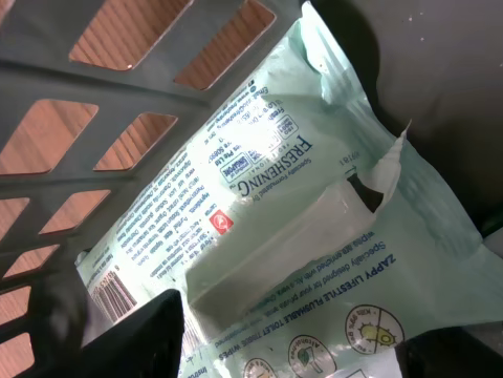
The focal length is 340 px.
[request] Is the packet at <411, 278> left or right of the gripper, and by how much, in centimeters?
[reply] 2.9 centimeters right
